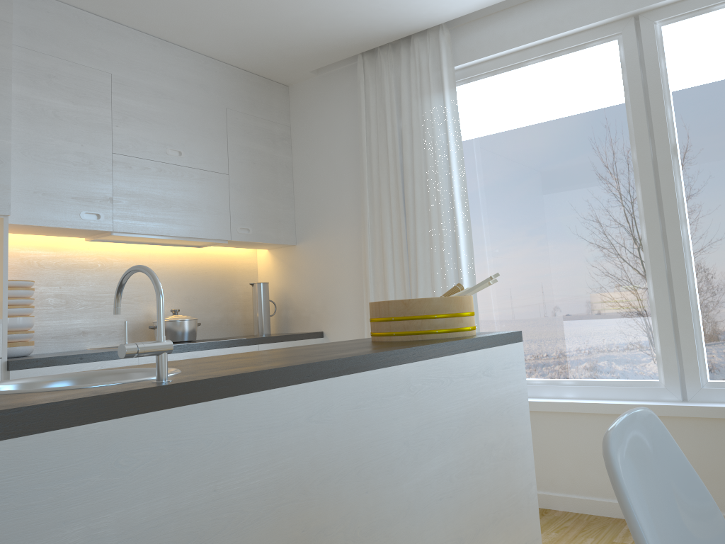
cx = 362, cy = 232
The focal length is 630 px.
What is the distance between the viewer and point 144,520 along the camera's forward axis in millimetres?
986

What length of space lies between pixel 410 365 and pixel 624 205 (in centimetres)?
200

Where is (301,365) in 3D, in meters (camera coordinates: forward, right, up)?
(1.32, -0.13, -0.28)

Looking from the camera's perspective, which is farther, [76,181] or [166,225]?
[166,225]

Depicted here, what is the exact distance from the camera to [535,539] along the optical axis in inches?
85.1

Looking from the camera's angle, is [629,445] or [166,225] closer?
[629,445]

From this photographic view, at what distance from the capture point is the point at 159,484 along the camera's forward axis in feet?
3.33

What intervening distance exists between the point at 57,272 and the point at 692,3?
3.51 meters

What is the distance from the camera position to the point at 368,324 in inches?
152

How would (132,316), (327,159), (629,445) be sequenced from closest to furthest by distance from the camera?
1. (629,445)
2. (132,316)
3. (327,159)

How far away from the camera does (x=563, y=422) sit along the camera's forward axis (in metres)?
3.20

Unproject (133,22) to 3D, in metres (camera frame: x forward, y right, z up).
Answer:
(3.42, -1.25, 1.15)

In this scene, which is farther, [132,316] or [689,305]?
[132,316]

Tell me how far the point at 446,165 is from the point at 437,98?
0.40 m

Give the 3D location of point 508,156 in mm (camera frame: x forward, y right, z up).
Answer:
(3572, 833, 430)

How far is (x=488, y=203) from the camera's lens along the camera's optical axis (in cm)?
363

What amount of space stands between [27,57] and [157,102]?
727mm

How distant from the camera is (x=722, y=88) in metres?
2.96

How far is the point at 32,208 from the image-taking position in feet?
9.56

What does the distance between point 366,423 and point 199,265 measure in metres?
2.89

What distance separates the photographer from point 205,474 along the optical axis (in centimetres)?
109

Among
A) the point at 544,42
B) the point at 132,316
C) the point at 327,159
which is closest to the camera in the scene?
the point at 544,42

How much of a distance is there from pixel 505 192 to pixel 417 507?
2278mm
